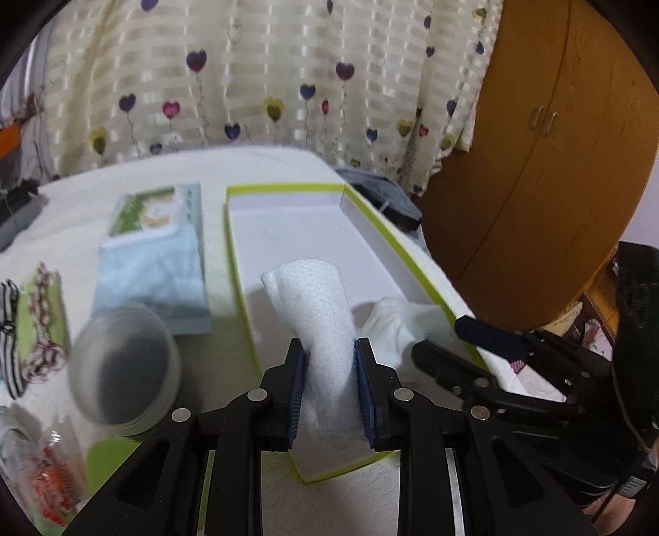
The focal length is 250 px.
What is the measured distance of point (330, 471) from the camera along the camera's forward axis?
0.394 ft

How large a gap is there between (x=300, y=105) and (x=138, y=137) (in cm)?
43.3

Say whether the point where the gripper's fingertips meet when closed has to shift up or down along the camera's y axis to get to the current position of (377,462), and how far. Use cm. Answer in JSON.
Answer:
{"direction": "down", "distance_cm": 8.3}

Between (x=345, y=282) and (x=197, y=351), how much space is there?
0.142 m

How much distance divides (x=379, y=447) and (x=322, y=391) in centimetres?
4.1

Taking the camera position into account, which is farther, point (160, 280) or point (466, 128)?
point (466, 128)

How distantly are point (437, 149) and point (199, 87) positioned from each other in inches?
30.91

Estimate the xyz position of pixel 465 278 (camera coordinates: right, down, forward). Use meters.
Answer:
(0.548, -0.007, 0.920)

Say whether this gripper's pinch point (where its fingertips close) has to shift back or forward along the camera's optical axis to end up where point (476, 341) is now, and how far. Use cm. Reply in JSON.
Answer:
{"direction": "forward", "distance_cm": 2.4}

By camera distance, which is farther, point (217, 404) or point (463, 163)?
point (463, 163)

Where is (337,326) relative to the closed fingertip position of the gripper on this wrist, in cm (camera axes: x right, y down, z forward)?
(0.4, -1.3, -1.5)

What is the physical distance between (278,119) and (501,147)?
0.739 meters

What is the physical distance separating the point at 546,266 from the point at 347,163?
0.776 metres

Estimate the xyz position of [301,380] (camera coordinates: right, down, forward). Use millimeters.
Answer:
(-11, 40, 97)

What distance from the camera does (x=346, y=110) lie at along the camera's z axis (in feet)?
2.251

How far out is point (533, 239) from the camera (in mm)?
626

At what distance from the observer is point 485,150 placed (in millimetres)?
700

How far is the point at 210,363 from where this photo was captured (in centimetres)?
15.5

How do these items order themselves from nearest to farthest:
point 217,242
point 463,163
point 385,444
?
1. point 385,444
2. point 217,242
3. point 463,163

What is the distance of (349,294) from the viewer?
0.226 metres

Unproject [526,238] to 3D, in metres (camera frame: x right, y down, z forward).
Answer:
(0.658, -0.139, 0.649)

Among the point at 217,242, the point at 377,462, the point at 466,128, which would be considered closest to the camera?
the point at 377,462

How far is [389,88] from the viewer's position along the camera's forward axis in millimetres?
629

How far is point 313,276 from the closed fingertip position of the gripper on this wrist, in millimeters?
38

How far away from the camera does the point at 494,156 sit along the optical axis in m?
0.677

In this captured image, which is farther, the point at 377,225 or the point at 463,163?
the point at 463,163

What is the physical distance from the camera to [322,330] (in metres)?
0.111
